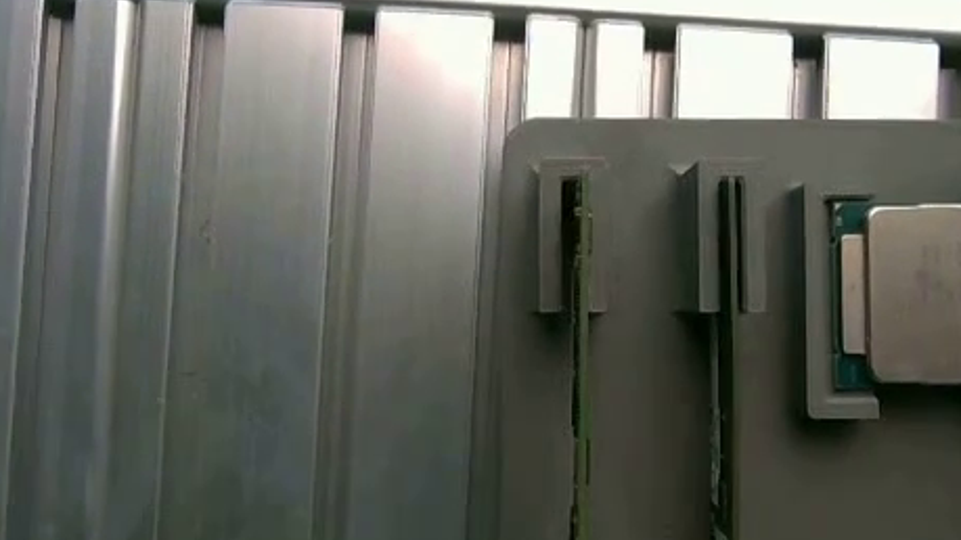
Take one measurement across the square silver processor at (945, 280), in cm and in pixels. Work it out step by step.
True size ≈ 4.2 cm
Edges: (945, 206), (945, 384)
Size in the image = 384 − 206 = 178 px
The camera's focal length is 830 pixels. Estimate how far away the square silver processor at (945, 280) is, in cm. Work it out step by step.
Distance from the camera = focal length × true size ÷ size in the image = 830 × 4.2 ÷ 178 = 19.6 cm
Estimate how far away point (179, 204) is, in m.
0.215
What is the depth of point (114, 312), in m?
0.214
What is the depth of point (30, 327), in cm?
21.3
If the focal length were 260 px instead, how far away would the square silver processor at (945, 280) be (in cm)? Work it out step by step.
Distance from the camera = focal length × true size ÷ size in the image = 260 × 4.2 ÷ 178 = 6.1 cm
